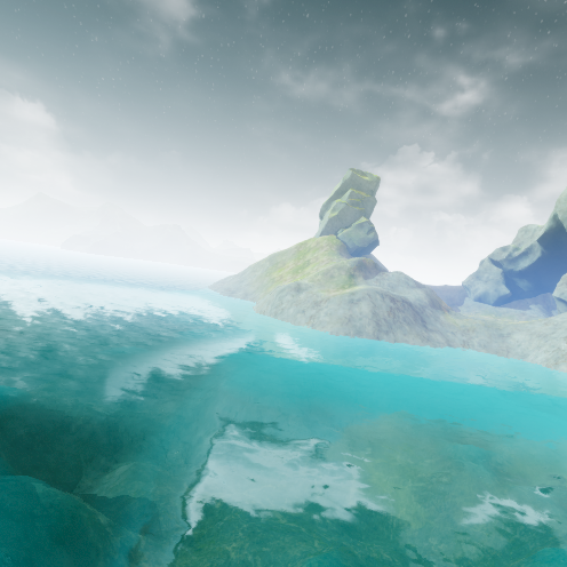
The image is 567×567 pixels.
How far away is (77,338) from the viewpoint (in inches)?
1997

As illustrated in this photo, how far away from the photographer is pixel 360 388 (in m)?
27.5

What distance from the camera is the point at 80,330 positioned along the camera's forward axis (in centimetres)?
5247

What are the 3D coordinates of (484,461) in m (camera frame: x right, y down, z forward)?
(11.38, 10.10, 20.23)

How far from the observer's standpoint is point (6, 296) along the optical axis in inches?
2355

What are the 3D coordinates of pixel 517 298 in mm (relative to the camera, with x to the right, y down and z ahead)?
(37893, 2601, 58018)

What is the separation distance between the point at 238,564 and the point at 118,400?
65.1ft

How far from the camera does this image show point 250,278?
209 ft

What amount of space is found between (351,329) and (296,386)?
9060 millimetres

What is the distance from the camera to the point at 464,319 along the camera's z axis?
39216 mm

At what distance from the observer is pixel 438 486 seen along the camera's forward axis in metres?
19.6

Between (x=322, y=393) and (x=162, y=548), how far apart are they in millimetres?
14910

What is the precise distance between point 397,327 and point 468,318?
1382 cm

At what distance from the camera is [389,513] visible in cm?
1941

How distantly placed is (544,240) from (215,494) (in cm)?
5947

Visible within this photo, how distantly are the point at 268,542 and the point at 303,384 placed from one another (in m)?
13.5

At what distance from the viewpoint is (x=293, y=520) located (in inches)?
660

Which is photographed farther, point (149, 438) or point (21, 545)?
point (149, 438)

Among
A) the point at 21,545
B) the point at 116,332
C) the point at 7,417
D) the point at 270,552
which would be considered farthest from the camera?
the point at 116,332

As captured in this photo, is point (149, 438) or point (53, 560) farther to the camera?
point (149, 438)

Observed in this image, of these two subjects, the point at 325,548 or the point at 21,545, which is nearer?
the point at 21,545

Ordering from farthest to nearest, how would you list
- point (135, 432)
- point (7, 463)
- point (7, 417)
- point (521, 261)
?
point (521, 261) → point (135, 432) → point (7, 417) → point (7, 463)

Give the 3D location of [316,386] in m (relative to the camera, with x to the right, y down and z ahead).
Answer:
(2.52, 7.91, 27.62)
